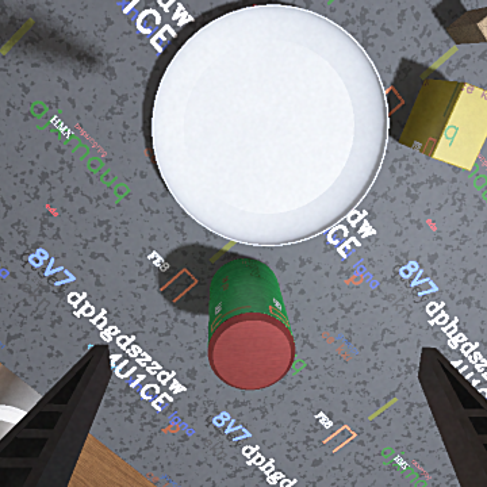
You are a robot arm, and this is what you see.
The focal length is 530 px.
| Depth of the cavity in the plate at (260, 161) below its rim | 20 millimeters |
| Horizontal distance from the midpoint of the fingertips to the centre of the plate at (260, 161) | 39 millimeters |
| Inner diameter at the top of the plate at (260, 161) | 193 millimeters |
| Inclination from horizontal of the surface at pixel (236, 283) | 90 degrees |
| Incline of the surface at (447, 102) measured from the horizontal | 90 degrees |
